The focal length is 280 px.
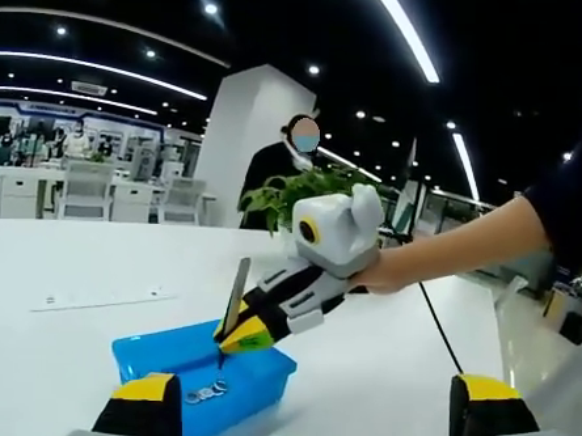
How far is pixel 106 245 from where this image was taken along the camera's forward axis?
0.616 meters

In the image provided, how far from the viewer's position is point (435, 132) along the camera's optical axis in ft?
13.649

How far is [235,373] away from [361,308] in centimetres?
41.5

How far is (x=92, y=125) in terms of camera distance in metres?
4.456

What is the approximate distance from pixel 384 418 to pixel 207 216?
3152mm

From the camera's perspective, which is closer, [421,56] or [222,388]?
[222,388]

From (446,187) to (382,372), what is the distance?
5916mm

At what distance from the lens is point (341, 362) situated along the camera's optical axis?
373 millimetres

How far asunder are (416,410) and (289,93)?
3.862 meters

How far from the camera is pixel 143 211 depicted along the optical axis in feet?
7.878

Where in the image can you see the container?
(184,386)

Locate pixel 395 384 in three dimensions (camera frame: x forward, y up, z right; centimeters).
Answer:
(32.7, -23.9, 14.9)

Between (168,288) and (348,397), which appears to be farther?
(168,288)

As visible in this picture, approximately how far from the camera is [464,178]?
4.921 meters

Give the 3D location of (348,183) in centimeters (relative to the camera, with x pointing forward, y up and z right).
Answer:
(77.6, 9.9, 16.1)

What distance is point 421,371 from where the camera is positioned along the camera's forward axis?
1.223 feet

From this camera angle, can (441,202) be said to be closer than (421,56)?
No

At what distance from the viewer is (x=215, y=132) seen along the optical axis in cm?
368.1
